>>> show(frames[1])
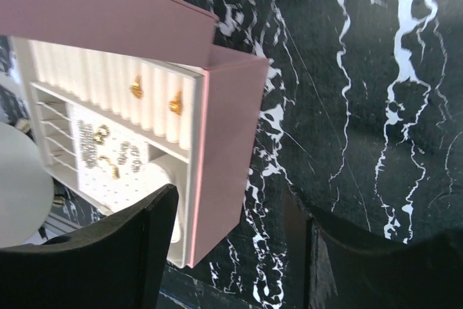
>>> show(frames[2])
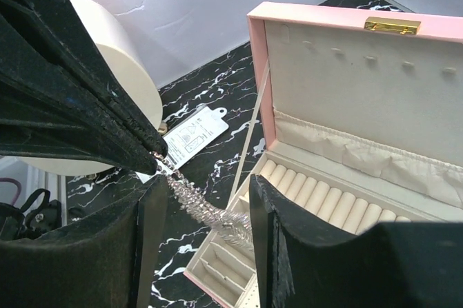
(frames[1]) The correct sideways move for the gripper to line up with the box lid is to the left.
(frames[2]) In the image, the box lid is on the right.
